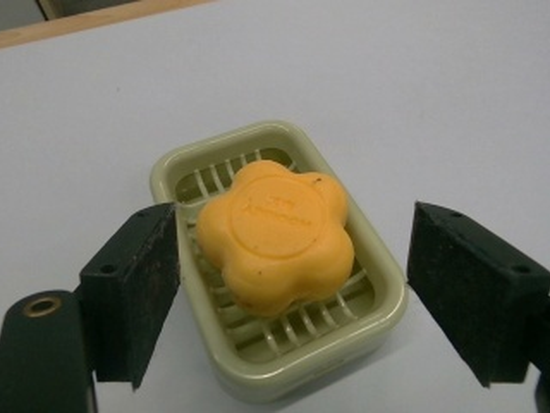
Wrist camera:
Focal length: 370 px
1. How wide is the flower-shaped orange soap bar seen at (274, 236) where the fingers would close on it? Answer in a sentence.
Width-wise, the flower-shaped orange soap bar seen at (274, 236) comes in at 5.9 cm.
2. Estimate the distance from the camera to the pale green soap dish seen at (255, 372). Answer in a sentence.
The pale green soap dish seen at (255, 372) is at a depth of 13.3 cm.
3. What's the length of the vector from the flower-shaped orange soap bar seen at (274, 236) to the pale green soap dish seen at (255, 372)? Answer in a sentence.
Going straight from the flower-shaped orange soap bar seen at (274, 236) to the pale green soap dish seen at (255, 372) covers 4.9 cm.
